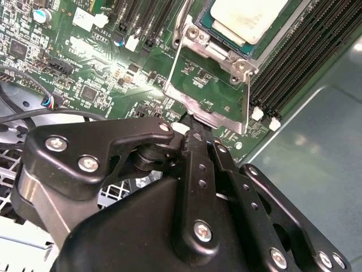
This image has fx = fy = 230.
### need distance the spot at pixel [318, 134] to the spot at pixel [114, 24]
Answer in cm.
Roughly 17.2 cm.

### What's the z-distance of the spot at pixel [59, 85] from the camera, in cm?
Roughly 18.6 cm.

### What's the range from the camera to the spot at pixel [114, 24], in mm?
Roughly 159 mm.

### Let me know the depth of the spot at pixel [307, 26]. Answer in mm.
Roughly 164 mm.

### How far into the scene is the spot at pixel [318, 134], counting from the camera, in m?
Roughly 0.171 m.

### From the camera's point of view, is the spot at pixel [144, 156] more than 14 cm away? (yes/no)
No.

